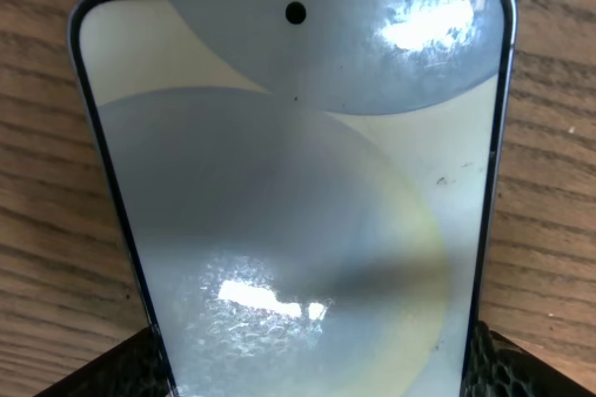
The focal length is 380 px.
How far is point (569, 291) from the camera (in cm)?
10.0
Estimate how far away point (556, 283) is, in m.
0.10
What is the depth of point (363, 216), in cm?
8.0
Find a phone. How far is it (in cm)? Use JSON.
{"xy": [296, 118], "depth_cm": 7.2}
